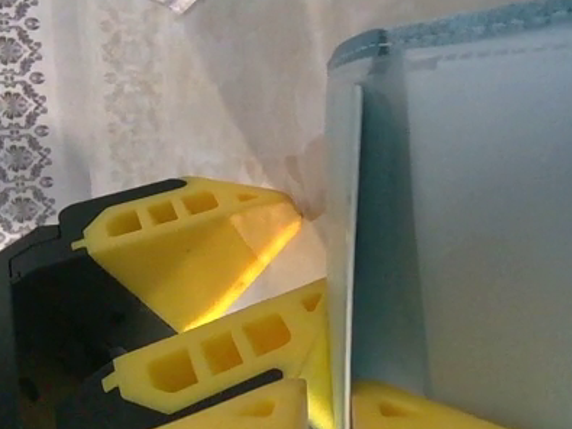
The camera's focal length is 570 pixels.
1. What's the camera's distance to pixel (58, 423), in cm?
12.8 cm
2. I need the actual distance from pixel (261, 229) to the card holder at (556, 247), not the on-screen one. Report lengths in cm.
10.5 cm
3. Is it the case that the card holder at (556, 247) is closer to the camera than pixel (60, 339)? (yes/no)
yes
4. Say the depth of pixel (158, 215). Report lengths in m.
0.179 m
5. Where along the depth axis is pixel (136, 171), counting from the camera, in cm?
41.5 cm
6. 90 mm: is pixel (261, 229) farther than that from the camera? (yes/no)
yes
